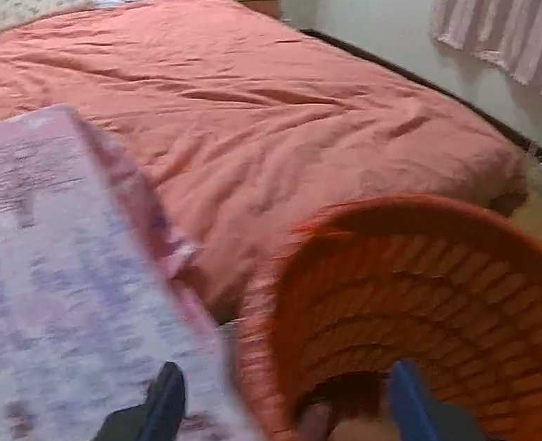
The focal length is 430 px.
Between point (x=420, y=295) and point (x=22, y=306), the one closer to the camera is point (x=22, y=306).
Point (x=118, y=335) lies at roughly 19.6 centimeters from the camera.
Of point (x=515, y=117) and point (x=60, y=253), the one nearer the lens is point (x=60, y=253).
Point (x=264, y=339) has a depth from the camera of 21.0 centimeters.
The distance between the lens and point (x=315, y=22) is 291.9 centimeters.
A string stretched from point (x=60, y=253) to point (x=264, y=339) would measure 13.2 centimeters.
